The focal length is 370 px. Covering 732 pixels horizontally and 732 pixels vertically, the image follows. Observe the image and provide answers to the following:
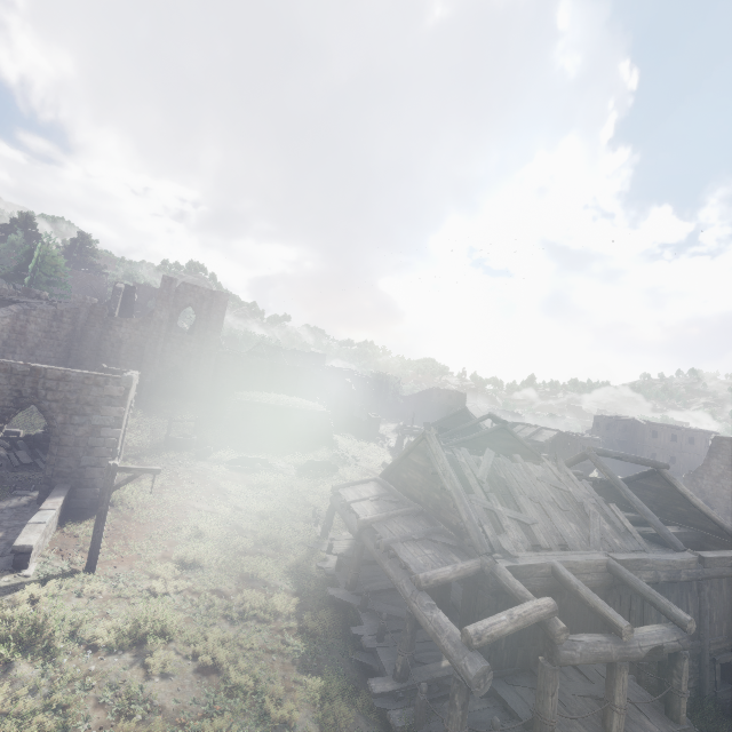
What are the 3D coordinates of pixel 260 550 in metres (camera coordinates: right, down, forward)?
(-4.59, 8.02, 15.88)

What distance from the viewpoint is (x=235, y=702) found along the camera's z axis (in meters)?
8.17

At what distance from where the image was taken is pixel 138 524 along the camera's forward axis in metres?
15.2

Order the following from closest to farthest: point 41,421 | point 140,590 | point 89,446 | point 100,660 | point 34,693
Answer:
point 34,693
point 100,660
point 140,590
point 89,446
point 41,421

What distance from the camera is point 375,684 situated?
384 inches

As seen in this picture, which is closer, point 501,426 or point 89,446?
point 89,446

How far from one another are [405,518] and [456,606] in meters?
3.47

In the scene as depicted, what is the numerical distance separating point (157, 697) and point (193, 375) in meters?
30.8

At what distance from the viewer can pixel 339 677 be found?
10312 millimetres

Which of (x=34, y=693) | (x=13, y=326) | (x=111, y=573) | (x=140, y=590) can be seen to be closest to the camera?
(x=34, y=693)

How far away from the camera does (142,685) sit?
301 inches

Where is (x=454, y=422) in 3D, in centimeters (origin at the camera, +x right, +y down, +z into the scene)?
(1038, 663, 4288)

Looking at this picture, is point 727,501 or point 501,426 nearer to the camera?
point 501,426

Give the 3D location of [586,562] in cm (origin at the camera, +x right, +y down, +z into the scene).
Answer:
(713, 636, 1186)

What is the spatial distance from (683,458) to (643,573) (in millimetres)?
44281

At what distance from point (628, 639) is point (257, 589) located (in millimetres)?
11322

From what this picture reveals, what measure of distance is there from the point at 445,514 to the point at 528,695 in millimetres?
5146

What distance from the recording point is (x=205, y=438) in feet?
89.4

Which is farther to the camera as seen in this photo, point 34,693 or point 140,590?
point 140,590

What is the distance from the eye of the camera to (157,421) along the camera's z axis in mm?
28000

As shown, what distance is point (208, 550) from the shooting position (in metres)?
14.2

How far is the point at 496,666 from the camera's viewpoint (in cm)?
1052

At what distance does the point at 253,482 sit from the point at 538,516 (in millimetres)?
16173
